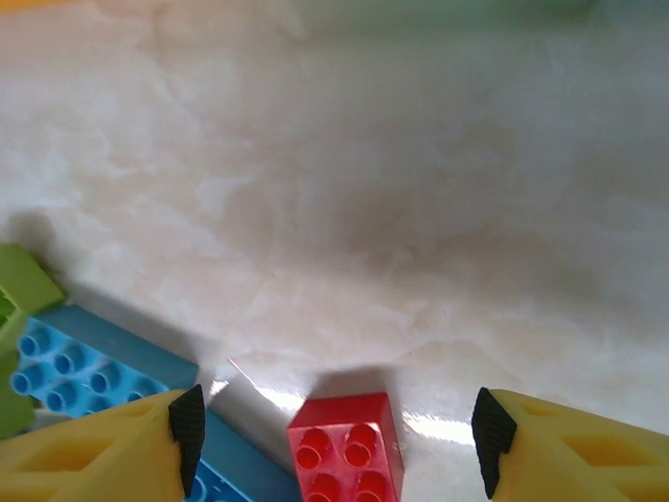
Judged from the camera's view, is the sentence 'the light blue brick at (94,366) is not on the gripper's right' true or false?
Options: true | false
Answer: true
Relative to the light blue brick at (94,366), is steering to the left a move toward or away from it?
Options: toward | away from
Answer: toward
